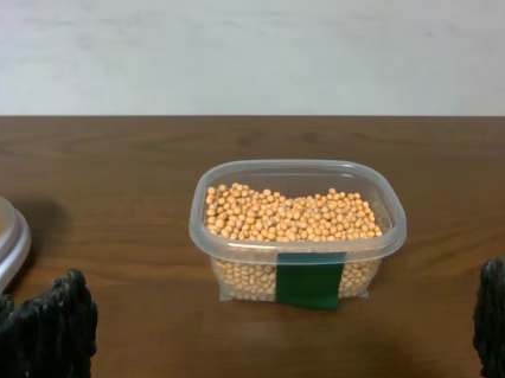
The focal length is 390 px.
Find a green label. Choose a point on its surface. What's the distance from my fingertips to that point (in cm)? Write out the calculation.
Where the fingertips would meet: pixel (275, 314), depth ≈ 9.5 cm
Green label: pixel (307, 281), depth ≈ 27.1 cm
Forward = object depth − fingertip depth = 27.1 − 9.5 = 17.6 cm
Right of the fingertips ≈ 2.2 cm
Down from the fingertips ≈ 4.1 cm
Straight-line distance = √(forward² + right² + down²) = √(17.6² + 2.2² + 4.1²) = 18.2 cm
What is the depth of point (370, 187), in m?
0.333
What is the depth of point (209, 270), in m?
0.328
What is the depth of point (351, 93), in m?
0.620
